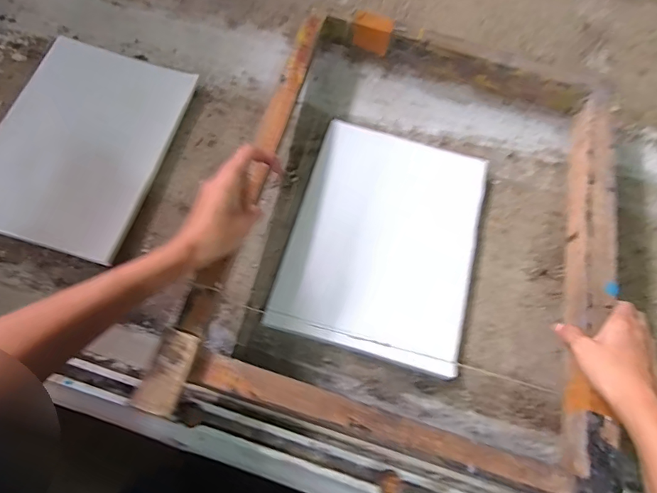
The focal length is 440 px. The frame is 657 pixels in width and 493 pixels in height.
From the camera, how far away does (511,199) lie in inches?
22.54

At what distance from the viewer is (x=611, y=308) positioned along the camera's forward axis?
1.500ft

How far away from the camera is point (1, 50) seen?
54.7 centimetres

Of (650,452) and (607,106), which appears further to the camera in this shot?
(607,106)

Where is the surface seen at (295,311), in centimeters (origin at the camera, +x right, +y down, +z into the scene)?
(-3.6, 7.0, 46.8)

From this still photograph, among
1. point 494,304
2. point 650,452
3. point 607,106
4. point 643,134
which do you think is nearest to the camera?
point 650,452

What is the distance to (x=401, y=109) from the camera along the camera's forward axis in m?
0.602

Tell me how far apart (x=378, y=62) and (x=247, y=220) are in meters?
0.352

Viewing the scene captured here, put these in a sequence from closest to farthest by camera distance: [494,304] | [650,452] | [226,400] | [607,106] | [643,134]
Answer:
[650,452]
[226,400]
[494,304]
[607,106]
[643,134]

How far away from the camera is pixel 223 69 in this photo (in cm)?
58.2

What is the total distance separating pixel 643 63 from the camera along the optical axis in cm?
67.7

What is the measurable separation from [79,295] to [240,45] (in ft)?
1.406

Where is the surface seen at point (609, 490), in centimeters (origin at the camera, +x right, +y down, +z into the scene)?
(22.9, 20.1, 38.6)

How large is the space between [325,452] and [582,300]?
294 millimetres

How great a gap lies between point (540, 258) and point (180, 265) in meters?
0.416

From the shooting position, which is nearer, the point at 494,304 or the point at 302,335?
the point at 302,335

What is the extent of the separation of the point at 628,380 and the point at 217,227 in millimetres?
362

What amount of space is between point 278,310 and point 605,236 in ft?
1.158

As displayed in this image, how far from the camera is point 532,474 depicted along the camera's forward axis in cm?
38.1

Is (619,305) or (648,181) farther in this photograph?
(648,181)

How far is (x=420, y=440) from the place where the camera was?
378 mm

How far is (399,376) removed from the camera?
1.557 feet

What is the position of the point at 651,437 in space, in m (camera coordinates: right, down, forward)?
(0.238, 0.143, 0.352)
